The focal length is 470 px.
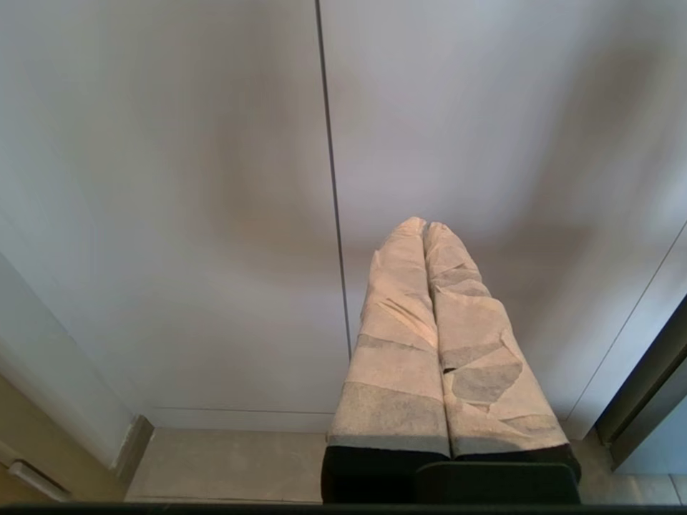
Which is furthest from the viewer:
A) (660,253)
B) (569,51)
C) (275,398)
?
(275,398)

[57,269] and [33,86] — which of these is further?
[57,269]

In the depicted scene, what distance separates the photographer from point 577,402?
2.977 ft

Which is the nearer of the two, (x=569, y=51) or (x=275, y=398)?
(x=569, y=51)

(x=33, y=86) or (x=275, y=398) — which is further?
(x=275, y=398)

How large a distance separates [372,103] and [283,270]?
0.927ft

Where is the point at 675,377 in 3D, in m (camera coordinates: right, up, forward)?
(0.564, -0.204, 0.740)

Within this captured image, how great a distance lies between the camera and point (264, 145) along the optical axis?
0.525 m

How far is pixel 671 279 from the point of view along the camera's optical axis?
63.8 centimetres

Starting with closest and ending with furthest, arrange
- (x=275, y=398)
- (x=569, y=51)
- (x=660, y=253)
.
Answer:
(x=569, y=51), (x=660, y=253), (x=275, y=398)

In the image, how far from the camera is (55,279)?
27.43 inches

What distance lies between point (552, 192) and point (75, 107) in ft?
1.760

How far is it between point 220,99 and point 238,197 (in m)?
0.127

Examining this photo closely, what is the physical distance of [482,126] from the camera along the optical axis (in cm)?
49.1

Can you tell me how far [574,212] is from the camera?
56.5 centimetres

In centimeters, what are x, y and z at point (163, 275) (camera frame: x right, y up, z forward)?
(-25.6, -2.6, 68.7)

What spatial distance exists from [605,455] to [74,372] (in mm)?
1078

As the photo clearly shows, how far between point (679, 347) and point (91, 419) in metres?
1.025

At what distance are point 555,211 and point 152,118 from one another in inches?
18.88

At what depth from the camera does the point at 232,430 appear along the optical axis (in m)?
1.064

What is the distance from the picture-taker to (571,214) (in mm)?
569

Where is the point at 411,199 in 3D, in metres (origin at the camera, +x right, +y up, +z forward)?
(0.084, 0.072, 0.568)

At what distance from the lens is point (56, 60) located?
46.9 centimetres
